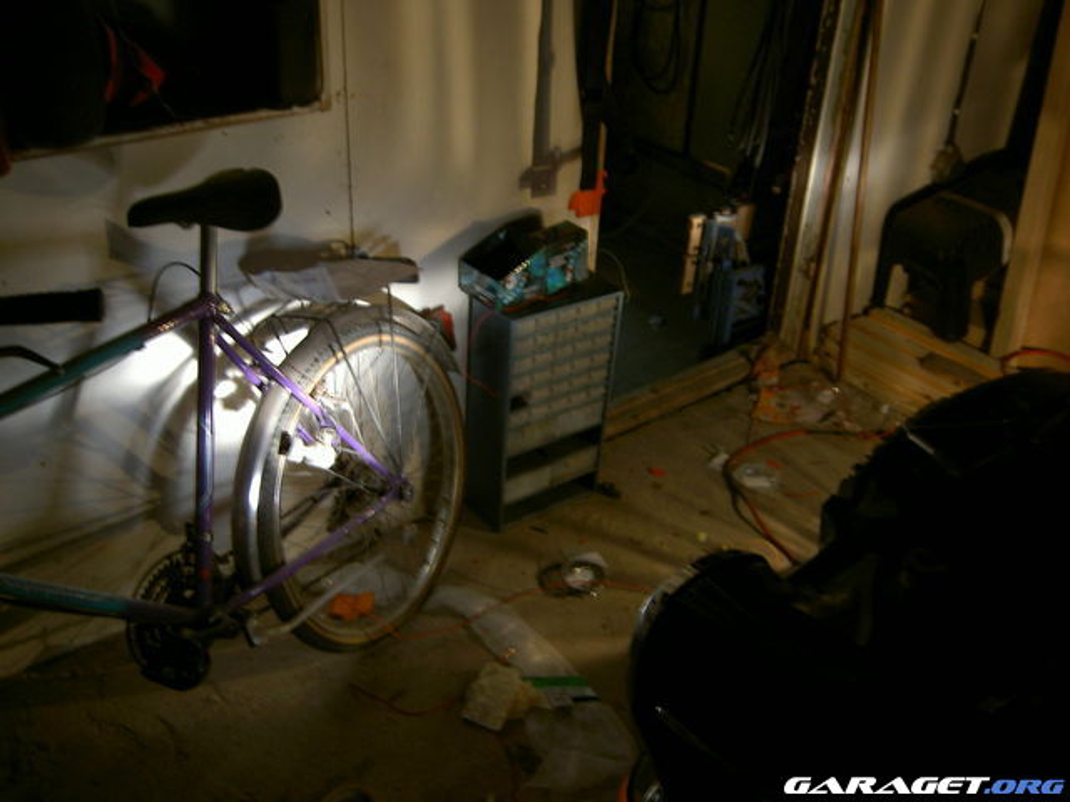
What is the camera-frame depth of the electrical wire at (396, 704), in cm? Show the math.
Edges: (351, 692), (451, 705)
Actual span across the view ≈ 19.3 cm
Span in pixels = sqrt((451 - 351)^2 + (705 - 692)^2) = 101 px
Focal length ≈ 1050 px
Distance from the camera = focal length * actual span / span in pixels = 1050 * 19.3 / 101 = 200.6 cm
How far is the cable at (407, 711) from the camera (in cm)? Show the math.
Edges: (351, 692), (451, 705)
Actual span across the view ≈ 19.3 cm
Span in pixels = sqrt((451 - 351)^2 + (705 - 692)^2) = 101 px
Distance from the camera = focal length * actual span / span in pixels = 1050 * 19.3 / 101 = 200.6 cm
